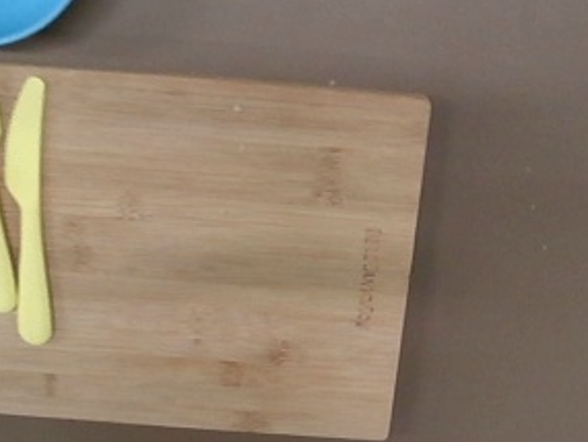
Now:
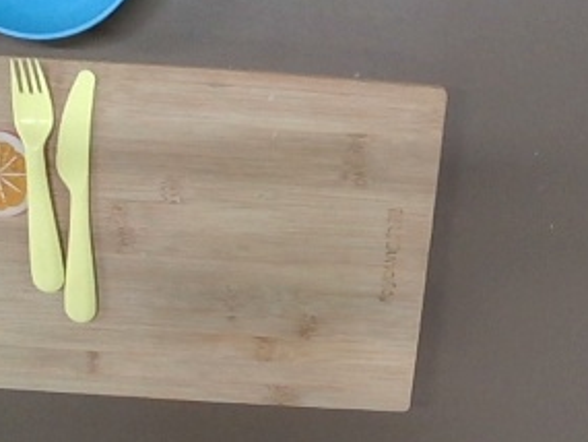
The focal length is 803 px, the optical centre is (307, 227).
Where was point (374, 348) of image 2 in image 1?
[350, 374]
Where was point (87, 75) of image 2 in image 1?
[36, 82]
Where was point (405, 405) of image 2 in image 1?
[383, 434]
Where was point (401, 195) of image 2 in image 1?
[379, 214]
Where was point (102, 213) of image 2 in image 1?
[55, 230]
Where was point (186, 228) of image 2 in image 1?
[146, 246]
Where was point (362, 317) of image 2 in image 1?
[336, 342]
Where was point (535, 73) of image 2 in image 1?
[529, 82]
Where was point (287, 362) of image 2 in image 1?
[257, 388]
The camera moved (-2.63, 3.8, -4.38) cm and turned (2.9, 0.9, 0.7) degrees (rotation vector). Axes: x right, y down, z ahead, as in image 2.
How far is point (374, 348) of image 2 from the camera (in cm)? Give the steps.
In image 1: (350, 374)
Lens distortion: small
With the camera's turn undone = (350, 374) rotated by (-2.9, -0.9, -0.7) degrees = (340, 416)
Shift in y = 416 - 348 = 68 px
Pixels from centre = 416 - 227 = 189 px
Depth = (focal length × move down - pixels from centre × move ahead) / shift = (803 × 3.8 - 189 × (-4.38)) / 68 = (3051.4 - (-827.82)) / 68 = 3879.22 / 68 = 57.0 cm
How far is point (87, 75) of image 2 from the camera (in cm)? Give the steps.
In image 1: (36, 82)
Lens distortion: small
With the camera's turn undone = (36, 82) rotated by (-2.9, -0.9, -0.7) degrees = (23, 126)
Shift in x = 23 - 87 = -64 px
Pixels from centre = 23 - 307 = -284 px
Depth = (focal length × move right - pixels from centre × move ahead) / shift = (803 × (-2.63) - (-284) × (-4.38)) / (-64) = (-2111.89 - 1243.92) / (-64) = -3355.81 / (-64) = 52.4 cm
